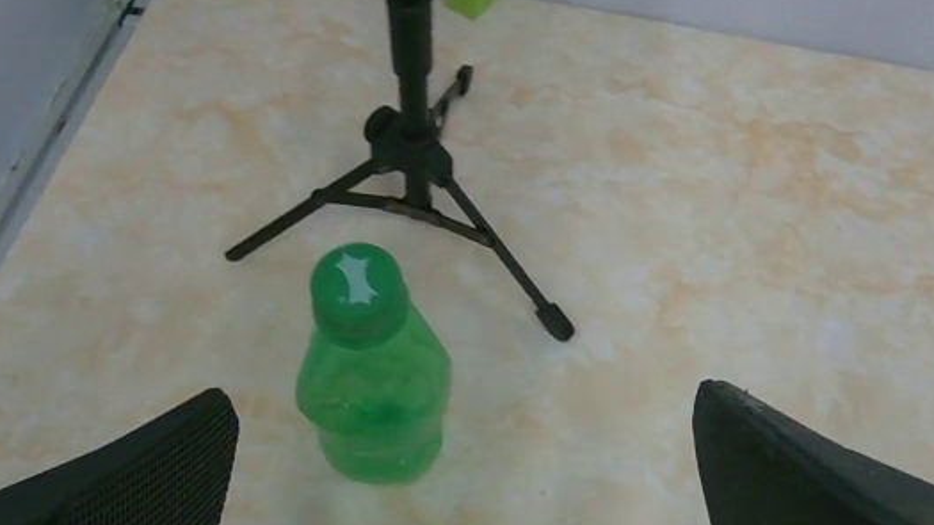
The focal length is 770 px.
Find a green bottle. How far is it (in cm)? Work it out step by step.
Pixel: (372, 381)
Edge pixels: (306, 355), (449, 374)
Size in pixels = √((449 - 306)² + (374 - 355)²) = 144 px
True size ≈ 5.5 cm
Depth = focal length × true size / size in pixels = 770 × 5.5 / 144 = 29.4 cm
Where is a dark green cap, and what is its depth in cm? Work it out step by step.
Pixel: (362, 305)
Edge pixels: (341, 247), (373, 343)
Size in pixels = √((373 - 341)² + (343 - 247)²) = 101 px
True size ≈ 3.3 cm
Depth = focal length × true size / size in pixels = 770 × 3.3 / 101 = 25.2 cm
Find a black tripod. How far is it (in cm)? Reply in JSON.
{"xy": [408, 153], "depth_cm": 37.9}
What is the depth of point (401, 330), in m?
0.259
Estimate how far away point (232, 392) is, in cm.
39.1
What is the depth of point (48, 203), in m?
0.440
